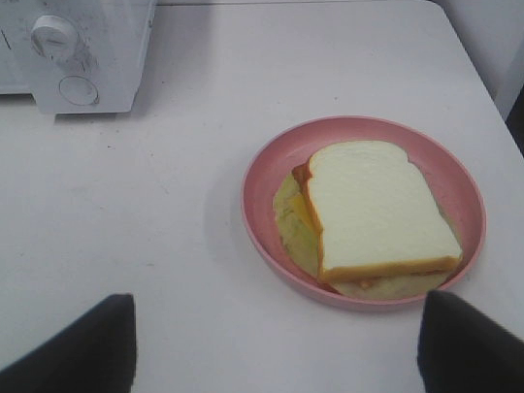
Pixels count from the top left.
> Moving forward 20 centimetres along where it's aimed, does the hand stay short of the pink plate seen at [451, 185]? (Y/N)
Y
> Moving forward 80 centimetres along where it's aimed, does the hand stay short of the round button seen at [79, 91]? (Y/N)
N
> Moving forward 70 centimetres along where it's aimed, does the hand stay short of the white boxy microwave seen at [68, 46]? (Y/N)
N
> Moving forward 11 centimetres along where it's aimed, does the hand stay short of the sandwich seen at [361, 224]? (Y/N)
Y
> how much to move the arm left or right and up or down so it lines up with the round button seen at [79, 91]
19.0 centimetres to the left, 0.1 centimetres up
